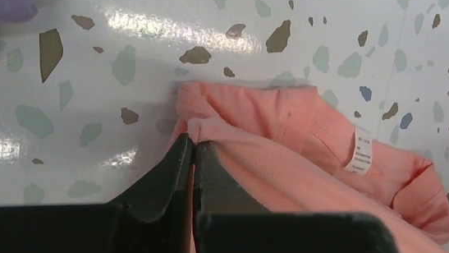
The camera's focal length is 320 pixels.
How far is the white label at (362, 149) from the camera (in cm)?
24.4
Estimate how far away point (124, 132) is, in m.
0.18
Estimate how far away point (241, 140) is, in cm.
15.3
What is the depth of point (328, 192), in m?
0.17
